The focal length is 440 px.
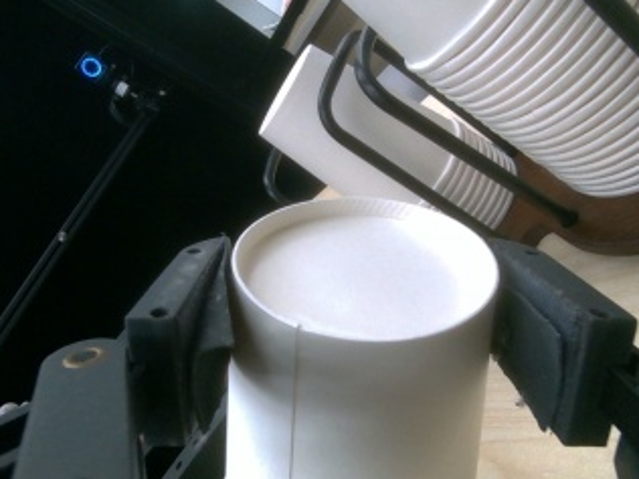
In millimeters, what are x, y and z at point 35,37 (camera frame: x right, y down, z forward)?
(-824, -587, 1259)

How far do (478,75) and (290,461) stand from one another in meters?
0.132

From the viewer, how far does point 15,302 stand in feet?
3.697

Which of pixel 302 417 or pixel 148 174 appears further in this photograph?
pixel 148 174

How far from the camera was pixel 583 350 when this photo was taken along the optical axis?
2.72 inches

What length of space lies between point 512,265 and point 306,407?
1.94 inches

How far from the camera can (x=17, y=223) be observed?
1.179 meters

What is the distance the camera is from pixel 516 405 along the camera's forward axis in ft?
0.625

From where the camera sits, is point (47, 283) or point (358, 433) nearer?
point (358, 433)

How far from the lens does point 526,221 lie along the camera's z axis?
0.220 m

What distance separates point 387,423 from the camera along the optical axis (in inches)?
3.02

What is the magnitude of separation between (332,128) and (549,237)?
12.1 centimetres

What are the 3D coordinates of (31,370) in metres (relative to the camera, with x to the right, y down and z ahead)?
(-0.750, 0.342, 1.133)

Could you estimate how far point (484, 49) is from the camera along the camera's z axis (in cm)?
14.0

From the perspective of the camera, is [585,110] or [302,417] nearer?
[302,417]

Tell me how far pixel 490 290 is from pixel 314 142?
15.1cm

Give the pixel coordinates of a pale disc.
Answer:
(364, 273)

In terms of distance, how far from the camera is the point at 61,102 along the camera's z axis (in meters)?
1.279
